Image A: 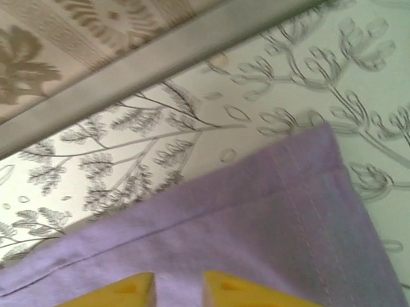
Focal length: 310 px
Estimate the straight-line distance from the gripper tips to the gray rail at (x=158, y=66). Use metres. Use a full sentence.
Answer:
The gray rail at (x=158, y=66) sits 0.101 meters from the gripper's fingertips.
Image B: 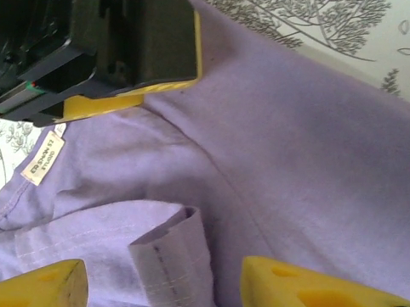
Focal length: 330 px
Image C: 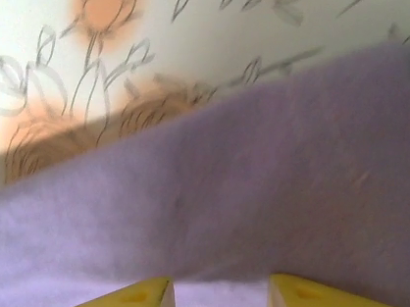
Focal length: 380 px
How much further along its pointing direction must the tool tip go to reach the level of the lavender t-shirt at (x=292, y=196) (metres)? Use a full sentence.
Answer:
Along the gripper's pointing direction, the lavender t-shirt at (x=292, y=196) lies ahead of the fingertips by 0.006 meters.
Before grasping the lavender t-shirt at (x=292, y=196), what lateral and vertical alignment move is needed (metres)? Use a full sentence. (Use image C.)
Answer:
The planar move that aligns the end effector with the lavender t-shirt at (x=292, y=196) is 0.016 meters right and 0.024 meters up.
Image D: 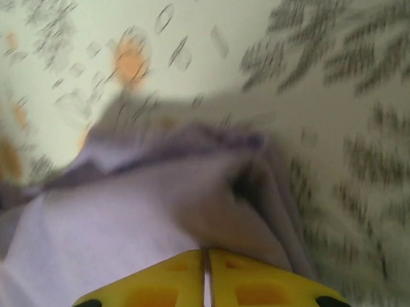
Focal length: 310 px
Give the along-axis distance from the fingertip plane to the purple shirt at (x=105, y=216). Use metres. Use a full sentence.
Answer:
The fingertips would draw even with the purple shirt at (x=105, y=216) after a forward move of 0.036 meters.
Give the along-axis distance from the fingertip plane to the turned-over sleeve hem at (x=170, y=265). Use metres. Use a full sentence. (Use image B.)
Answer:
For the fingertips to be even with the turned-over sleeve hem at (x=170, y=265), the arm must advance 0.031 meters.
